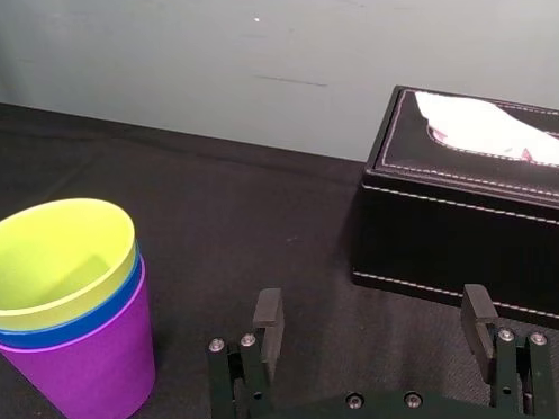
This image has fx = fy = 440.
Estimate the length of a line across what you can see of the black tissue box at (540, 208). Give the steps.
Actual size ≈ 15.0 cm
Edge pixels: (520, 319), (558, 111)
Apparent size = √((558 - 520)² + (319 - 111)²) = 211 px
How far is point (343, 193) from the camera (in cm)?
38.8
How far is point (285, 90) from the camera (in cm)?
69.8
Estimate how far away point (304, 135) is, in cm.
73.6
